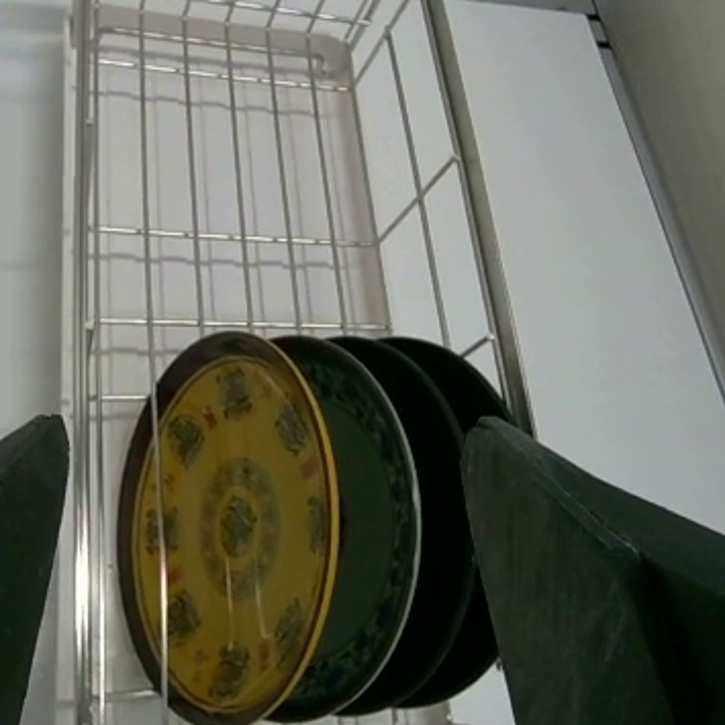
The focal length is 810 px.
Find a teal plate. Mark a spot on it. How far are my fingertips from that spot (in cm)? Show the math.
Where the fingertips would meet: pixel (265, 433), depth ~ 14.9 cm
Teal plate: pixel (372, 454), depth ~ 30.7 cm
Ahead = object depth - fingertip depth = 30.7 - 14.9 = 15.8 cm
Right of the fingertips ~ 3.8 cm
Down from the fingertips ~ 3.1 cm
Distance = sqrt(ahead**2 + right**2 + down**2) = sqrt(15.8**2 + 3.8**2 + 3.1**2) = 16.5 cm
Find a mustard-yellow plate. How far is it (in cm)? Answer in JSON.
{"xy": [246, 515], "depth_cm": 32.1}
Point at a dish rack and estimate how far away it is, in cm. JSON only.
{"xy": [272, 162], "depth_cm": 50.1}
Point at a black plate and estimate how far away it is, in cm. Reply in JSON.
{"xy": [444, 587], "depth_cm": 27.8}
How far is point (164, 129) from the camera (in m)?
0.487
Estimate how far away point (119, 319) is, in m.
0.423
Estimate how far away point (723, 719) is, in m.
0.064
